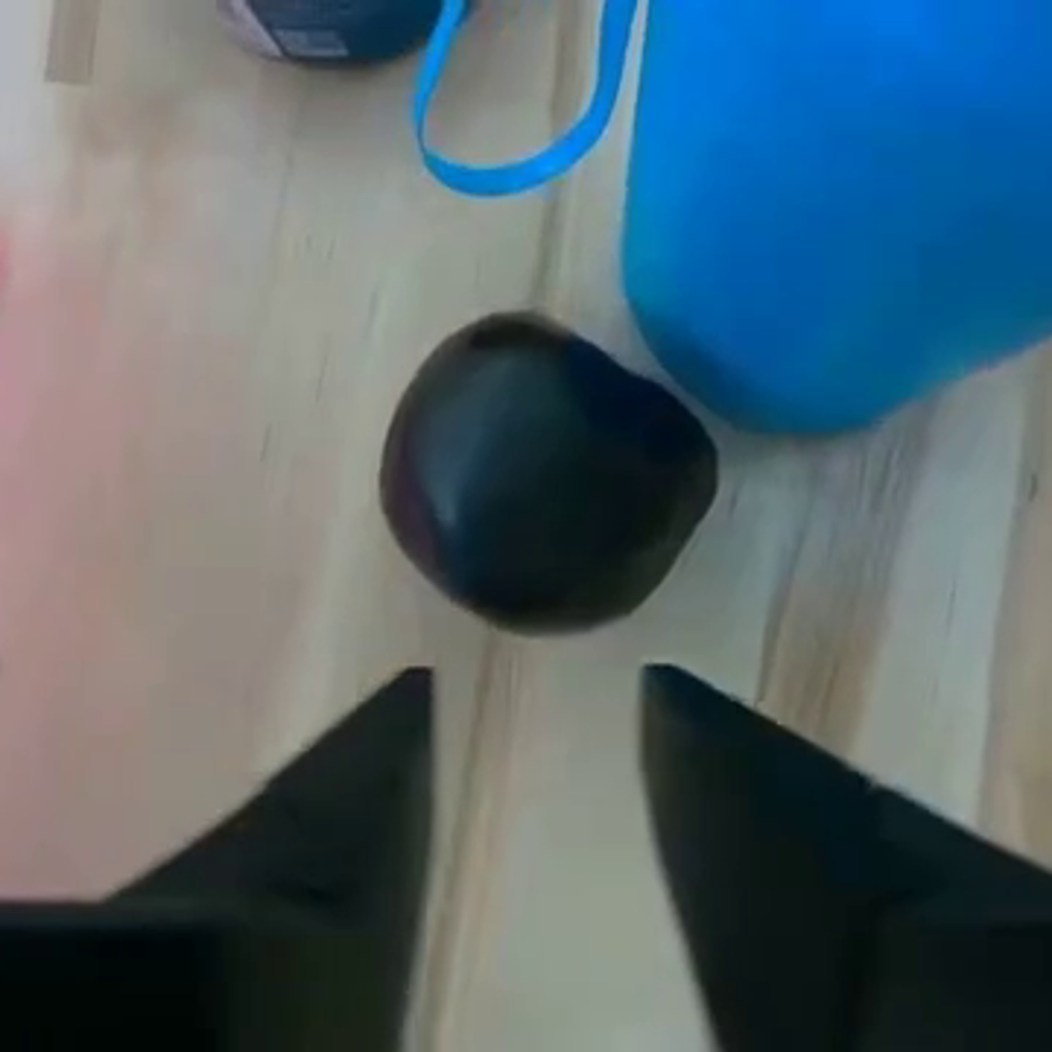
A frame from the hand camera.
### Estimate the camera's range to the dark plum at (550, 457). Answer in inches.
5.8 inches

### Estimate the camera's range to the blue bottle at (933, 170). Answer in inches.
3.1 inches

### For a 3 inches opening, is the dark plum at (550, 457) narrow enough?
yes

